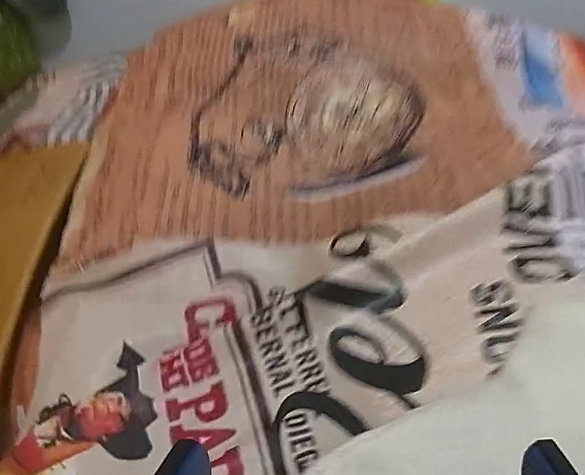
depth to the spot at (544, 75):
46.7 cm
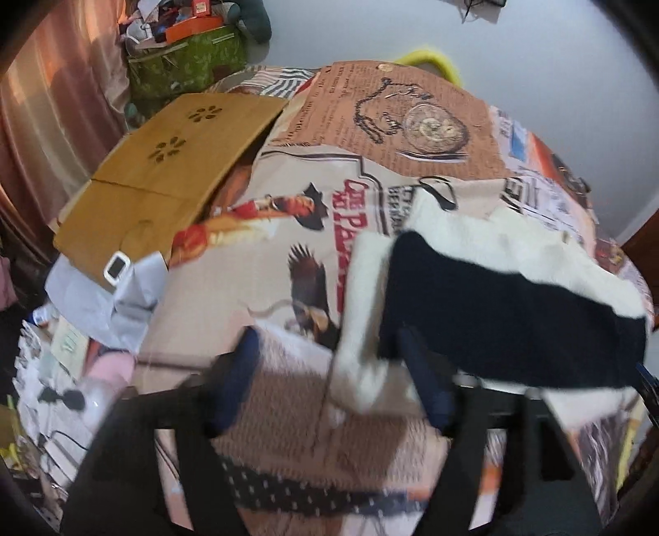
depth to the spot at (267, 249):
21.4 cm
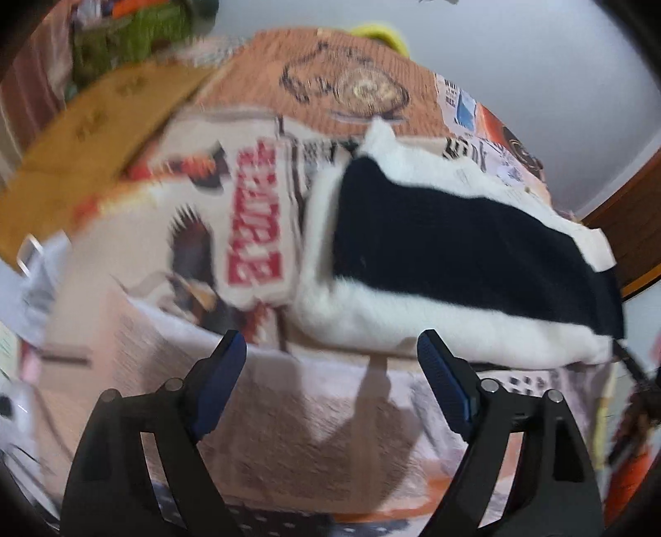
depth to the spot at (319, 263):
15.5 cm
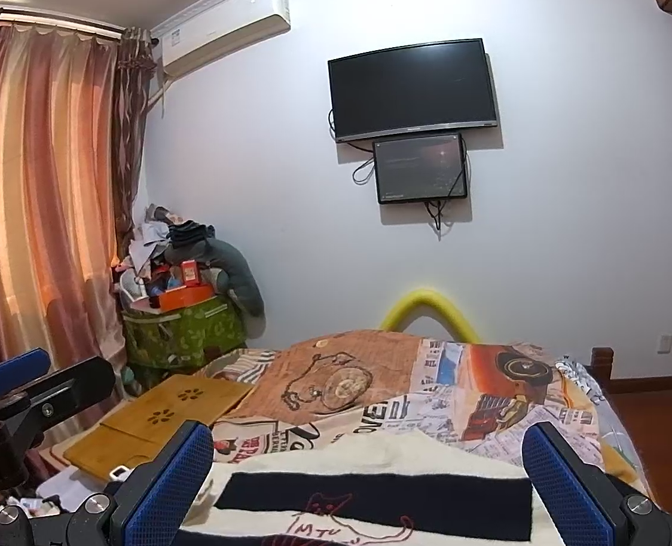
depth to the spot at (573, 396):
64.4 cm
